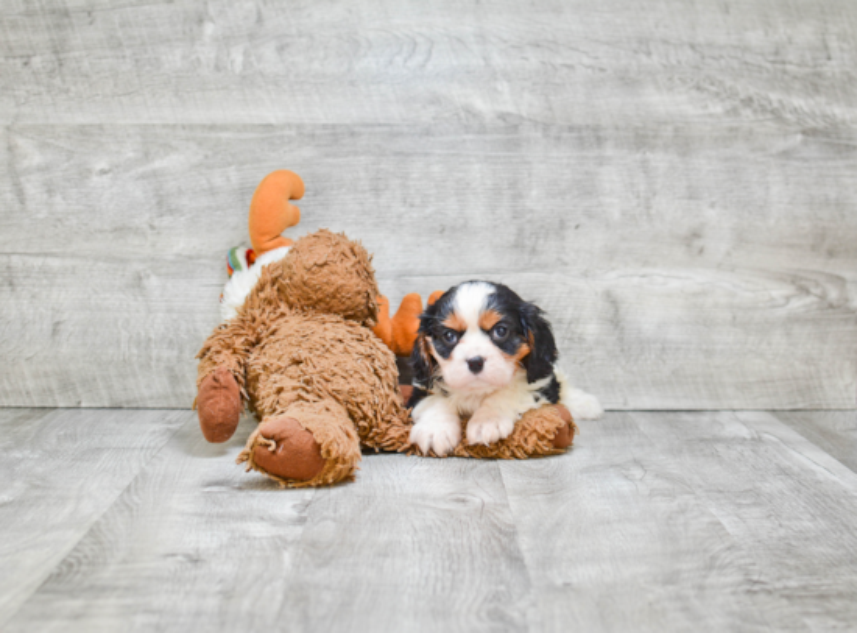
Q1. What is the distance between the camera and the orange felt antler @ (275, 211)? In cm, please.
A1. 109.6

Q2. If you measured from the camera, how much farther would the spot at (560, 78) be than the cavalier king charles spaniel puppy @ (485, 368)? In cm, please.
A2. 18.9

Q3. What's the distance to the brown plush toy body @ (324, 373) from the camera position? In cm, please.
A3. 102.2

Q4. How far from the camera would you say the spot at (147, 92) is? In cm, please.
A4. 115.6

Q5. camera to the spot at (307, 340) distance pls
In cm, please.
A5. 103.6

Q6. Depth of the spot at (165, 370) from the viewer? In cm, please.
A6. 119.5

